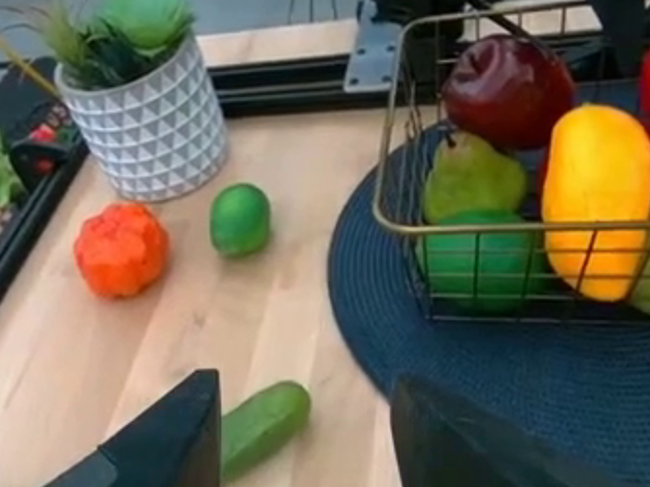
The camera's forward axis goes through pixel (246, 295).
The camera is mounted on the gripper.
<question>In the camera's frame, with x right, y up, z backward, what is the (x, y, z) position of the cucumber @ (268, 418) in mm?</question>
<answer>(14, -76, -387)</answer>
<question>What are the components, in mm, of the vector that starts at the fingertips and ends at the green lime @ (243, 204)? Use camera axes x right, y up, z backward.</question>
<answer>(-12, 91, -393)</answer>
